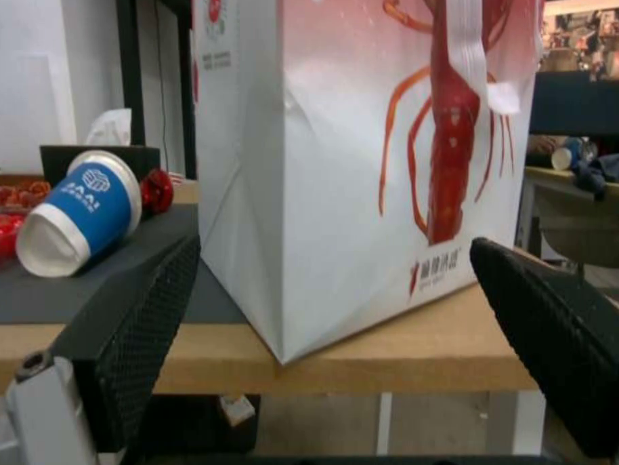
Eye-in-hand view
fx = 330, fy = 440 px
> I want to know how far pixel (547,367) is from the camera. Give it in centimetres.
8.7 cm
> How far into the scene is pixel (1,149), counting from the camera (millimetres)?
790 mm
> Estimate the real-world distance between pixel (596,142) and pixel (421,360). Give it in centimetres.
127.5 cm
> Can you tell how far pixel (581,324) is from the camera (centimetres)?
7.7 cm
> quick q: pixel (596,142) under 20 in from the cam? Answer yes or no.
No
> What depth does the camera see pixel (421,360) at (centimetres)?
21.0 cm
